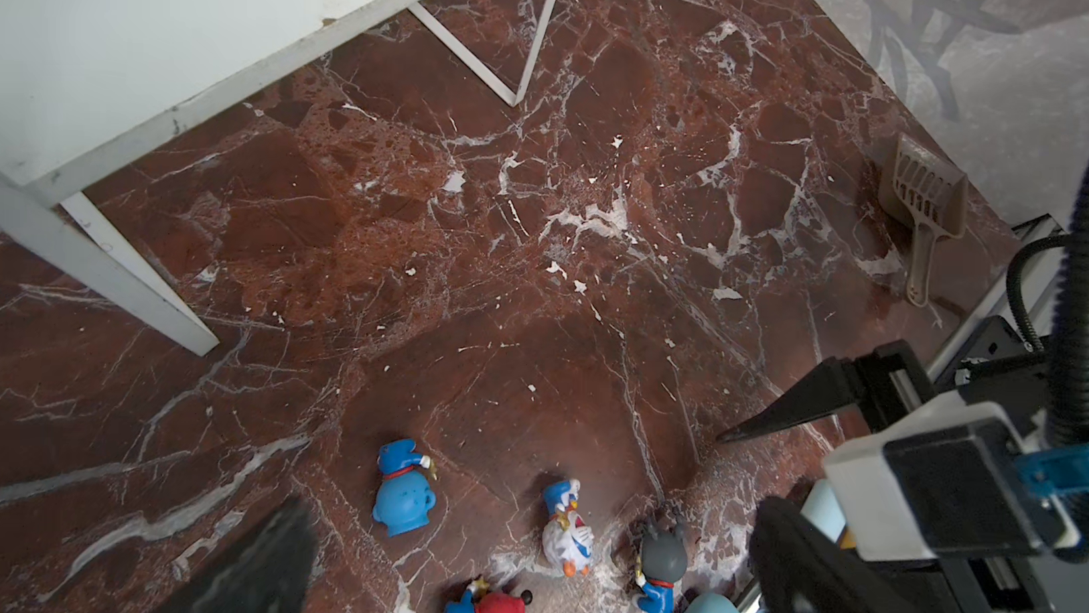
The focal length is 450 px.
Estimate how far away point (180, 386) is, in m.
0.261
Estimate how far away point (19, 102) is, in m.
0.137
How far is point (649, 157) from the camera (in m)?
0.419
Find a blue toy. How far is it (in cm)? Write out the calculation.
Location: (407, 498)
Endpoints: (381, 485), (432, 490)
Size in pixels = sqrt((432 - 381)^2 + (490 - 485)^2) = 51 px
Real size: about 2.8 cm
Depth = focal length * real size / size in pixels = 450 * 2.8 / 51 = 24.7 cm
